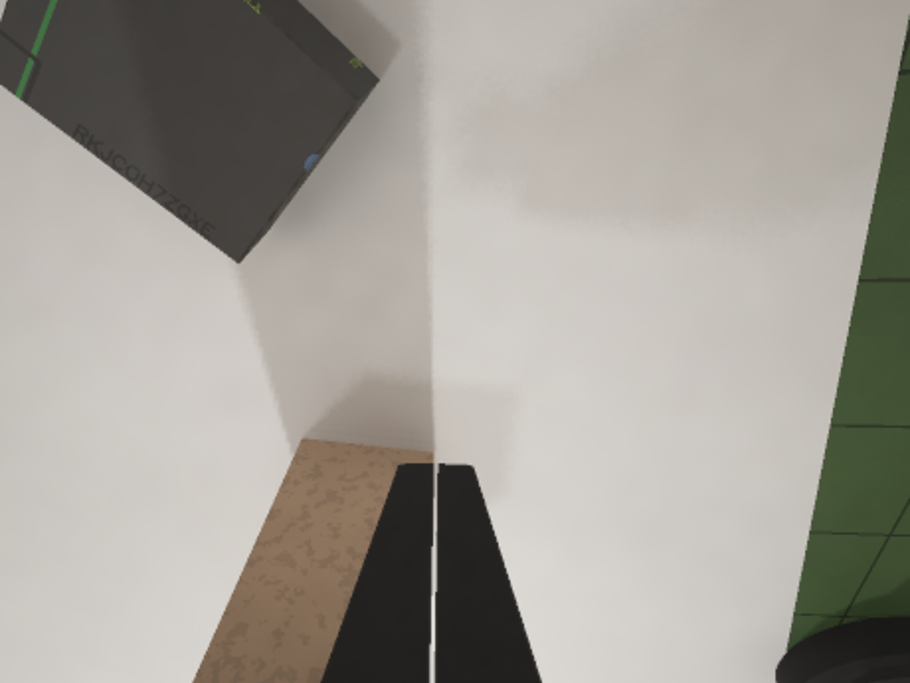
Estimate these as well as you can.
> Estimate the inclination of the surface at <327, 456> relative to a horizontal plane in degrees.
90 deg
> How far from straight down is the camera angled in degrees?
33 deg
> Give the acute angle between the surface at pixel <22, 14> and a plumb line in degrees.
90 deg
